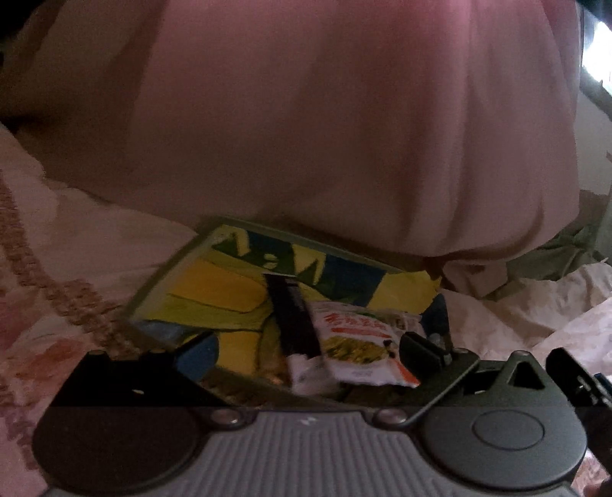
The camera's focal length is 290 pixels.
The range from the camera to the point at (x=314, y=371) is 9.0 inches.
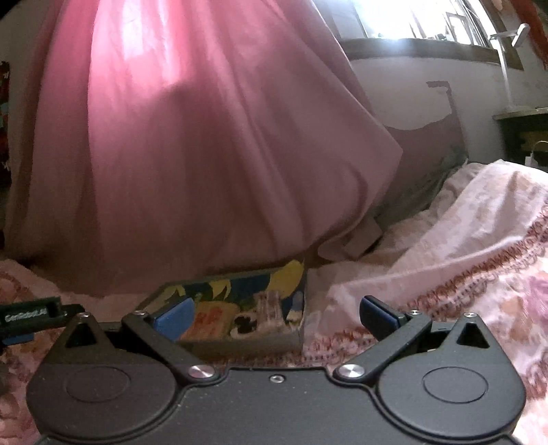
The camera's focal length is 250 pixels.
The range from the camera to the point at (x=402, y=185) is 26.2 inches.
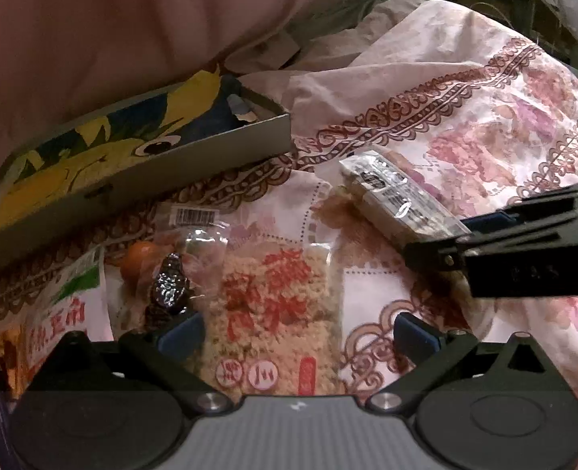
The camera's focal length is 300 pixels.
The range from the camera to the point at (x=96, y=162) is 11.0 inches.
